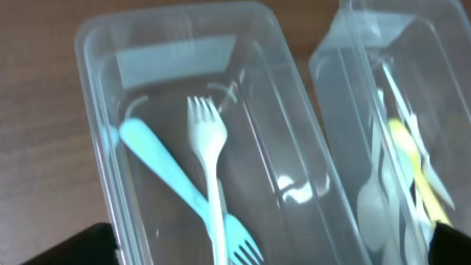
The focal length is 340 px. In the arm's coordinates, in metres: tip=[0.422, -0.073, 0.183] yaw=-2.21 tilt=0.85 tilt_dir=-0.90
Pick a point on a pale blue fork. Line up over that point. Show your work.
Pale blue fork: at (142, 141)
Going straight down, the gripper lands at: (201, 243)
Offset right in the image ≈ -0.055 m
Offset up in the image ≈ 0.077 m
Image right, in the arm's axes = (cos(yaw), sin(yaw)) = (cos(-2.21), sin(-2.21)) = (-0.597, -0.803)
Image up, in the arm's axes = (-sin(yaw), cos(yaw)) = (0.803, -0.597)
Move = offset right · image right + offset up · image up = -0.055 · (-0.597, -0.803) + 0.077 · (0.803, -0.597) = (0.095, -0.002) m
Goal = tip + move = (0.422, -0.073) + (0.095, -0.002) = (0.517, -0.075) m
Distance to move = √(0.095² + (-0.002)²) = 0.095 m
Lined up already (within 0.02 m)? 0.095 ≥ 0.02, so no
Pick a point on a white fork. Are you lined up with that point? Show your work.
White fork: at (207, 130)
Going straight down, the gripper lands at: (201, 243)
Offset right in the image ≈ -0.002 m
Offset up in the image ≈ 0.095 m
Image right, in the arm's axes = (cos(yaw), sin(yaw)) = (cos(-2.21), sin(-2.21)) = (-0.597, -0.803)
Image up, in the arm's axes = (-sin(yaw), cos(yaw)) = (0.803, -0.597)
Move = offset right · image right + offset up · image up = -0.002 · (-0.597, -0.803) + 0.095 · (0.803, -0.597) = (0.077, -0.055) m
Goal = tip + move = (0.422, -0.073) + (0.077, -0.055) = (0.499, -0.128) m
Distance to move = √(0.077² + (-0.055)²) = 0.095 m
Lined up (within 0.02 m)? 0.095 ≥ 0.02, so no
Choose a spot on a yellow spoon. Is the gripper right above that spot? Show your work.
Yellow spoon: at (404, 141)
Going straight down, the gripper lands at: (201, 243)
Offset right in the image ≈ 0.199 m
Offset up in the image ≈ 0.103 m
Image right, in the arm's axes = (cos(yaw), sin(yaw)) = (cos(-2.21), sin(-2.21)) = (-0.597, -0.803)
Image up, in the arm's axes = (-sin(yaw), cos(yaw)) = (0.803, -0.597)
Move = offset right · image right + offset up · image up = 0.199 · (-0.597, -0.803) + 0.103 · (0.803, -0.597) = (-0.036, -0.221) m
Goal = tip + move = (0.422, -0.073) + (-0.036, -0.221) = (0.386, -0.294) m
Distance to move = √((-0.036)² + (-0.221)²) = 0.224 m
Lined up (within 0.02 m)? 0.224 ≥ 0.02, so no
